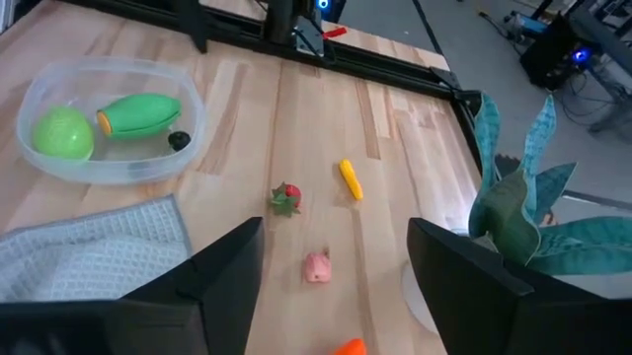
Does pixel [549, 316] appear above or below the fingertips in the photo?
Below.

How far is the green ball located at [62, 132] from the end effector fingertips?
0.323 metres.

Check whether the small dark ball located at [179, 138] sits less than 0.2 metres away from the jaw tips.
No.

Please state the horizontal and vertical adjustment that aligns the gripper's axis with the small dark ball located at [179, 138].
Left: 0.167 metres and down: 0.033 metres.

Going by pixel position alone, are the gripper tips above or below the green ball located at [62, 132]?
Below.

